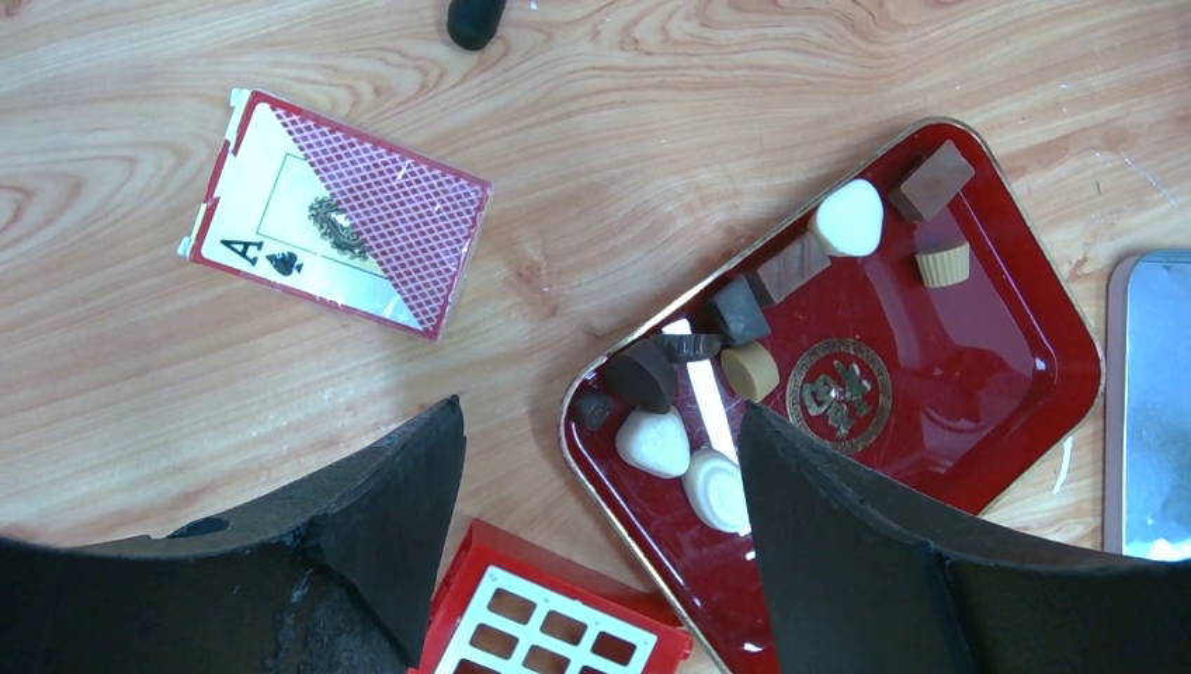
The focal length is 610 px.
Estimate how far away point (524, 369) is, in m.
0.255
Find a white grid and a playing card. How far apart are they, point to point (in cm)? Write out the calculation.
White grid: at (548, 600), depth ≈ 22.6 cm
Playing card: at (340, 218), depth ≈ 22.0 cm
Offset in the image plane ≈ 16.0 cm
Depth offset = 22.6 − 22.0 = 0.6 cm
Distance = √(offset in the image plane² + depth offset²) = √(16.0² + 0.6²) = 16.0 cm
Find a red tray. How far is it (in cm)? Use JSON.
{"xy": [974, 354], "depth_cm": 30.0}
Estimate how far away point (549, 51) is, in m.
0.255
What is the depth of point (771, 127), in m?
0.277
